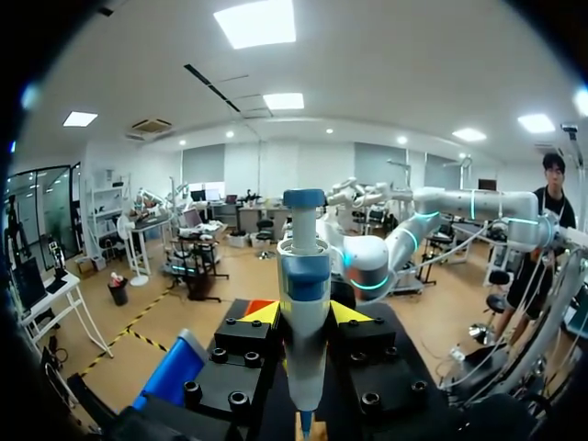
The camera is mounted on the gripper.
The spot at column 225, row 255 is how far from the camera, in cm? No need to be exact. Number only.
328

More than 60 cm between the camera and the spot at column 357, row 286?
No

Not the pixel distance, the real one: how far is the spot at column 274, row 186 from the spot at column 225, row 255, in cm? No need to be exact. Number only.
255

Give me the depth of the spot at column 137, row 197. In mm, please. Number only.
1859

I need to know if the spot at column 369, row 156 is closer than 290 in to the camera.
Yes

